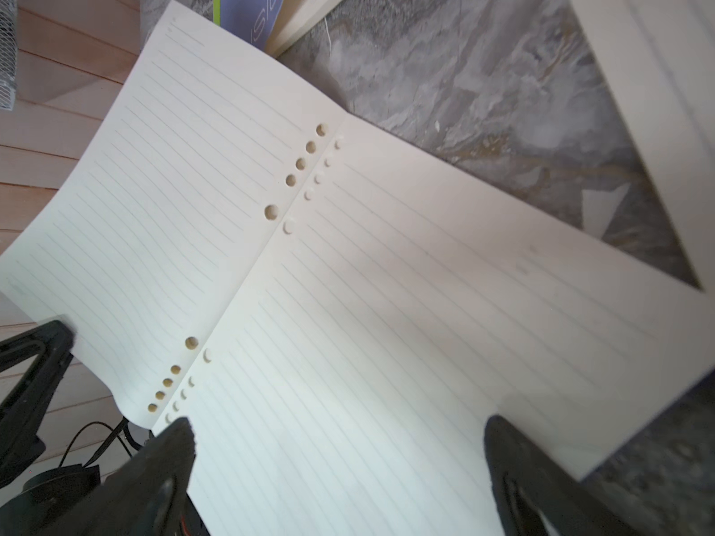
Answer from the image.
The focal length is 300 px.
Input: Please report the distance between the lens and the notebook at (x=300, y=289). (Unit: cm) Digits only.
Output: 14.9
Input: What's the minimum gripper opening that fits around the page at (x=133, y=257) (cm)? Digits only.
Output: 19.3
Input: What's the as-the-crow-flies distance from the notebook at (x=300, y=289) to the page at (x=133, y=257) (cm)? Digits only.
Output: 11.0
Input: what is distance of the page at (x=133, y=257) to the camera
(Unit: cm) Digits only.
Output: 18.0
